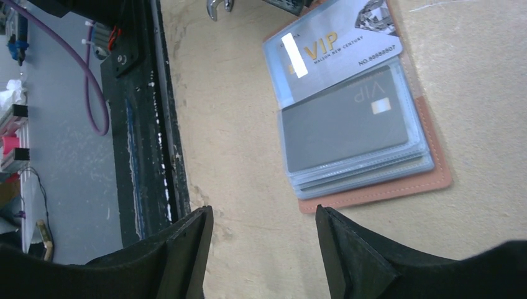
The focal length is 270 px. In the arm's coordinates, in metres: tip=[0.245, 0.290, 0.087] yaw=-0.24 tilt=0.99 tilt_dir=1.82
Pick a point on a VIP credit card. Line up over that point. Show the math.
VIP credit card: pixel (345, 124)
Where the gripper would land: (310, 190)
Offset right in the image ≈ 0.024 m
Offset up in the image ≈ 0.047 m
Image right, in the arm's axes = (cos(yaw), sin(yaw)) = (cos(-0.24), sin(-0.24)) = (0.971, -0.238)
Image up, in the arm's axes = (-sin(yaw), cos(yaw)) = (0.238, 0.971)
Move = offset right × image right + offset up × image up = 0.024 × (0.971, -0.238) + 0.047 × (0.238, 0.971) = (0.034, 0.040) m
Target = tip + move = (0.245, 0.290) + (0.034, 0.040) = (0.279, 0.330) m
Length of the move = √(0.034² + 0.040²) = 0.052 m
Already lined up (within 0.02 m)? 0.052 ≥ 0.02, so no
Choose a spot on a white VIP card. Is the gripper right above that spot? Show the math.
White VIP card: pixel (341, 40)
Where the gripper would land: (310, 190)
Offset right in the image ≈ 0.020 m
Offset up in the image ≈ 0.109 m
Image right, in the arm's axes = (cos(yaw), sin(yaw)) = (cos(-0.24), sin(-0.24)) = (0.971, -0.238)
Image up, in the arm's axes = (-sin(yaw), cos(yaw)) = (0.238, 0.971)
Move = offset right × image right + offset up × image up = 0.020 × (0.971, -0.238) + 0.109 × (0.238, 0.971) = (0.045, 0.101) m
Target = tip + move = (0.245, 0.290) + (0.045, 0.101) = (0.290, 0.391) m
Length of the move = √(0.045² + 0.101²) = 0.111 m
Lined up (within 0.02 m)? 0.111 ≥ 0.02, so no
